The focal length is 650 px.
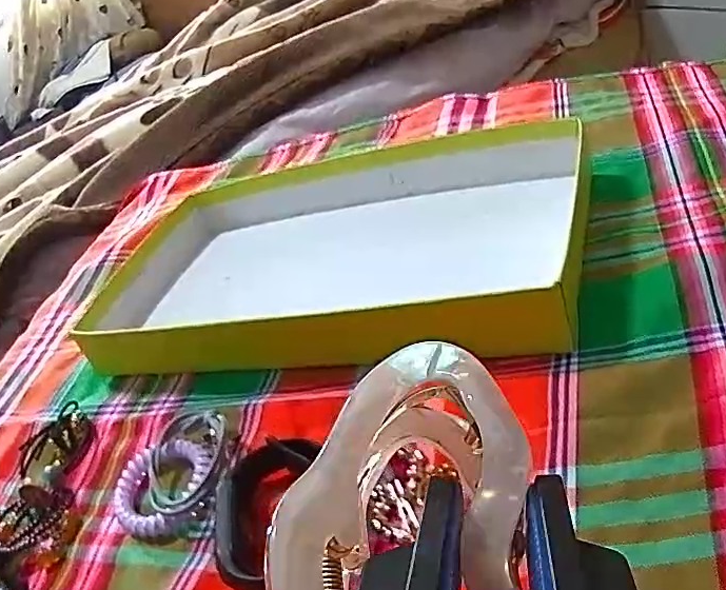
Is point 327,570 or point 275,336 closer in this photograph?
point 327,570

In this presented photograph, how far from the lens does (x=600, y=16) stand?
2.951 feet

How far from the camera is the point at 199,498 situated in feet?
0.82

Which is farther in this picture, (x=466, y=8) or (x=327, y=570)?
(x=466, y=8)

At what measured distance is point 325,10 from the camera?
116.1 centimetres

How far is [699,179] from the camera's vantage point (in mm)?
299

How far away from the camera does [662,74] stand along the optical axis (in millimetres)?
420

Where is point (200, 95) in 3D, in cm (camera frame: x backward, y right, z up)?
(-74.8, -20.3, 24.0)

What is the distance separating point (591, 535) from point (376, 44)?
0.68 m

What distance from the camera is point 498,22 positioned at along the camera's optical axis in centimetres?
78.2

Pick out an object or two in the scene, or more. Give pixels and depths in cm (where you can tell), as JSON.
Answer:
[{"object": "yellow box", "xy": [322, 336], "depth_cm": 28.2}, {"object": "clear pink hair clip", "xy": [432, 400]}]

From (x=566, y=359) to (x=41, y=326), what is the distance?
1.307 feet

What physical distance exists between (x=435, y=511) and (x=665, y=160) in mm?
296

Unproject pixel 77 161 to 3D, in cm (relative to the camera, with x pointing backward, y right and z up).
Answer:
(-100.6, -48.8, 22.4)

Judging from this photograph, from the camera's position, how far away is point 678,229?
276mm

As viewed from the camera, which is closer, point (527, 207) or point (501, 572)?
point (501, 572)

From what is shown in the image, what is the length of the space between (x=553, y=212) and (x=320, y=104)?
0.47 meters

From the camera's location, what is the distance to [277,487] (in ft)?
0.81
